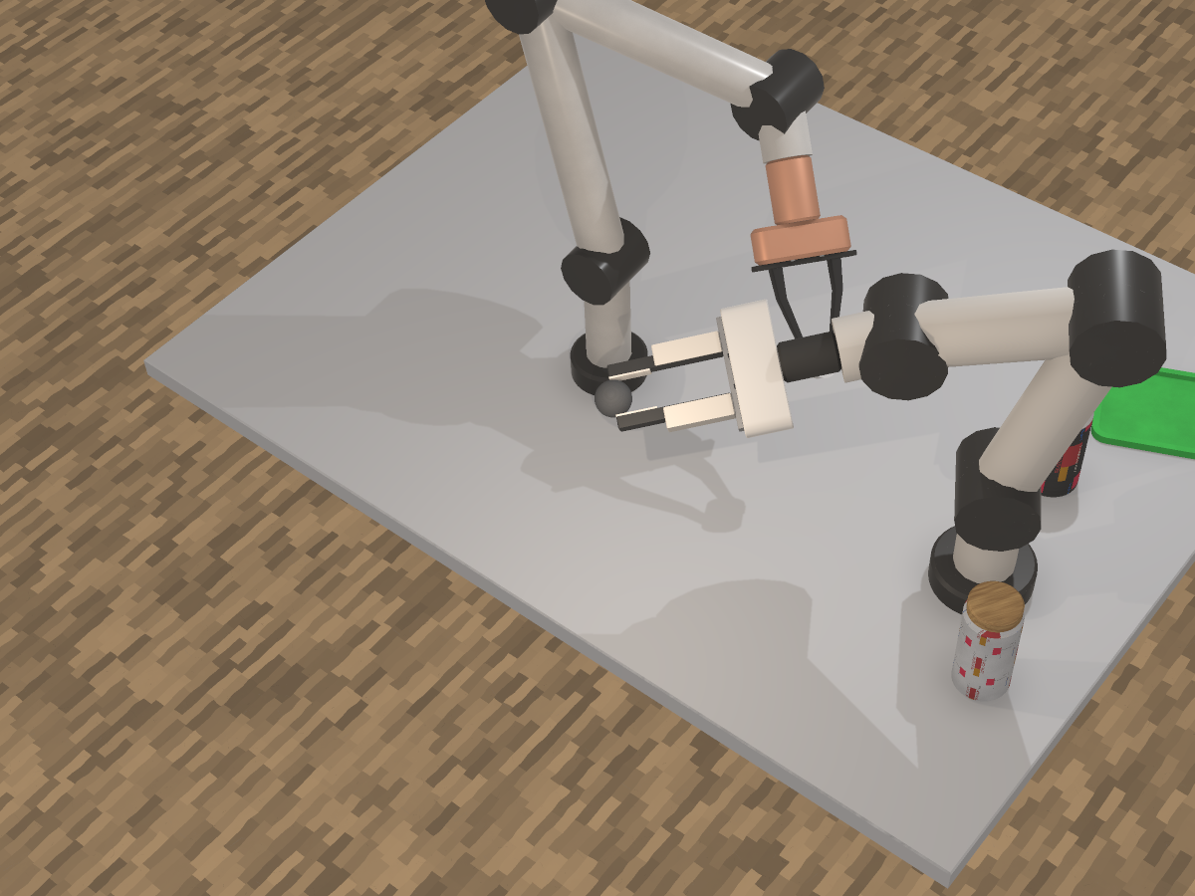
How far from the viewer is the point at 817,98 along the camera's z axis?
7.024 feet

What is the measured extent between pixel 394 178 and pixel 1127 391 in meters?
1.015

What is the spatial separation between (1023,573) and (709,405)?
1.359 feet

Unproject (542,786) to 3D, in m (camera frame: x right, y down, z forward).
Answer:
(-0.082, 0.503, 2.881)

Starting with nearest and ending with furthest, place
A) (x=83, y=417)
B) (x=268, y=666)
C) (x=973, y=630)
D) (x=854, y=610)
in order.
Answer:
(x=973, y=630) < (x=854, y=610) < (x=268, y=666) < (x=83, y=417)

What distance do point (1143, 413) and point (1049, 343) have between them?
51.2cm

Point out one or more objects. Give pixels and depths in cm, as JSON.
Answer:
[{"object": "jar", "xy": [988, 641], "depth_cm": 198.0}]

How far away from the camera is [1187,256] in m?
3.598

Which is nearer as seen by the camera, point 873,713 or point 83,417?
point 873,713

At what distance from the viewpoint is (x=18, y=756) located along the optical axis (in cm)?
294.4

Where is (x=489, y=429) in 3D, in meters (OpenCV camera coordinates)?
(-0.130, -0.022, 2.345)

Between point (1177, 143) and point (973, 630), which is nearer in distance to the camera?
point (973, 630)

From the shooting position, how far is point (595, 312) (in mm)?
2294

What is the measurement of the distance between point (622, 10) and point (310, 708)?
1.360m

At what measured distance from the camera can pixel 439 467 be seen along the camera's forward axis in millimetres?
2307

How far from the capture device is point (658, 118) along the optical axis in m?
2.728

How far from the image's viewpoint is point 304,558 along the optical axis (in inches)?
125.32

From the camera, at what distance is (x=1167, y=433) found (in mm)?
2305
